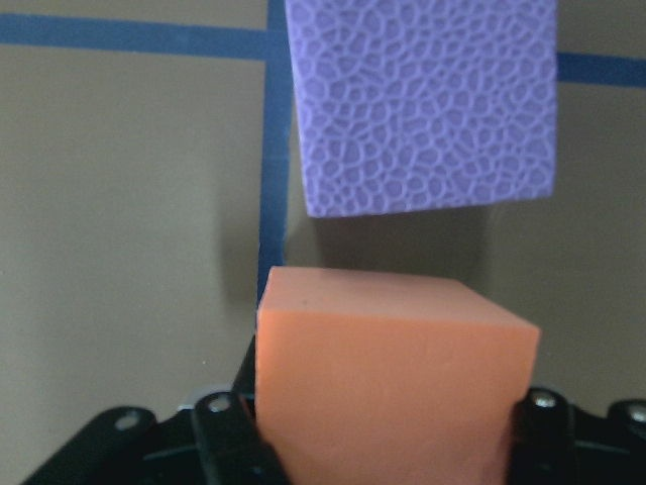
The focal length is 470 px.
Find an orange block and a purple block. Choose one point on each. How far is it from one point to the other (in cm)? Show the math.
Orange block: pixel (394, 375), depth ~ 11.1 cm
Purple block: pixel (424, 101), depth ~ 10.5 cm
Offset across the image ~ 6.3 cm
Depth offset = 11.1 - 10.5 = 0.6 cm
Distance = sqrt(offset across the image**2 + depth offset**2) = sqrt(6.3**2 + 0.6**2) = 6.3 cm
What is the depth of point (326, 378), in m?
0.110
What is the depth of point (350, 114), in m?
0.105
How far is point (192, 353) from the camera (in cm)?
18.4
